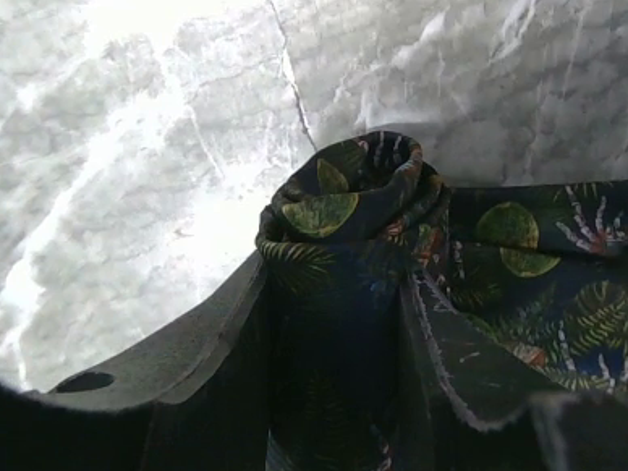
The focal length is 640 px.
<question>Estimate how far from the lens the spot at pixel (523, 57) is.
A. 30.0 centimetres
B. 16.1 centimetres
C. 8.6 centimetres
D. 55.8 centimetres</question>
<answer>B</answer>
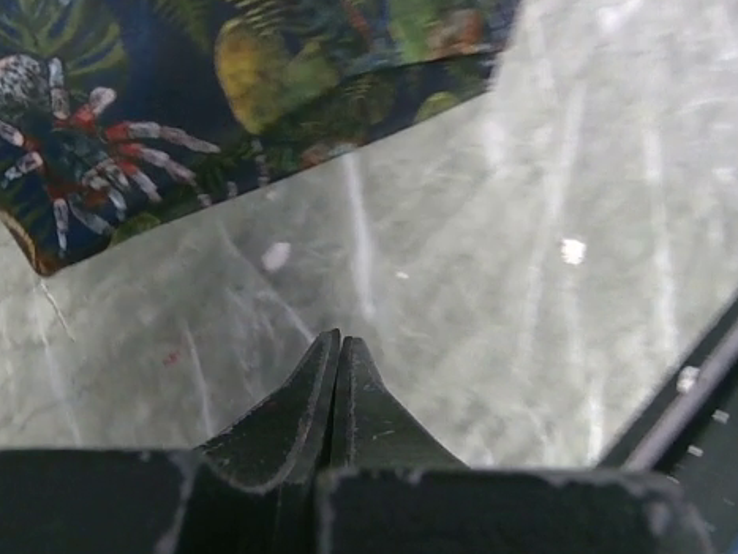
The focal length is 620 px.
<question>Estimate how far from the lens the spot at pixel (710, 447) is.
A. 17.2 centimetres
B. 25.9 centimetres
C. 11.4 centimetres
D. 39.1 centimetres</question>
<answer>B</answer>
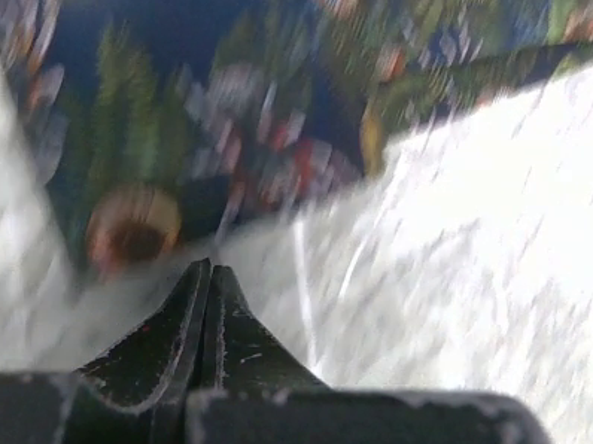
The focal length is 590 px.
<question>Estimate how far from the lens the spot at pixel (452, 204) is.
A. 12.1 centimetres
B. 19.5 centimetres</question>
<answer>B</answer>
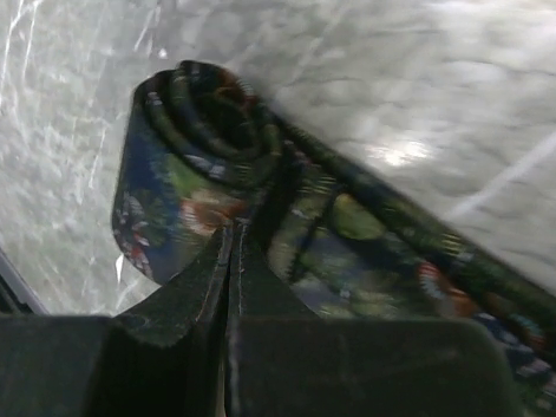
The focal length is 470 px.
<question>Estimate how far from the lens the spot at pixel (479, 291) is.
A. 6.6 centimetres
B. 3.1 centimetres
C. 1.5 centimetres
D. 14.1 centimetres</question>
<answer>D</answer>
